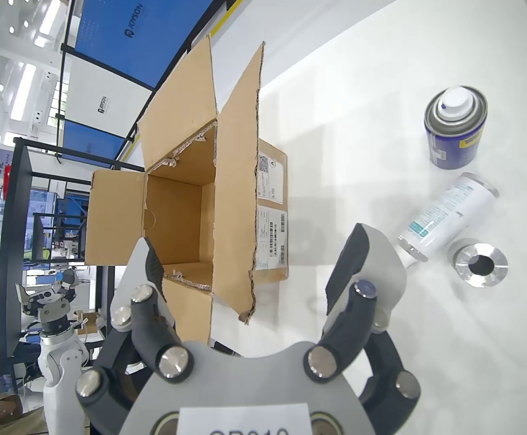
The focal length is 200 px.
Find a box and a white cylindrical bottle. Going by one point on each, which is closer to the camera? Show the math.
Box: pixel (206, 201), depth ≈ 55.8 cm
White cylindrical bottle: pixel (438, 225), depth ≈ 18.7 cm
Compare the depths: 18.7 < 55.8
Closer to the camera: white cylindrical bottle
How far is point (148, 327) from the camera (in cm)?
6.8
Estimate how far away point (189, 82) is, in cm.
29.9
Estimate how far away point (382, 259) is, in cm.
8.1
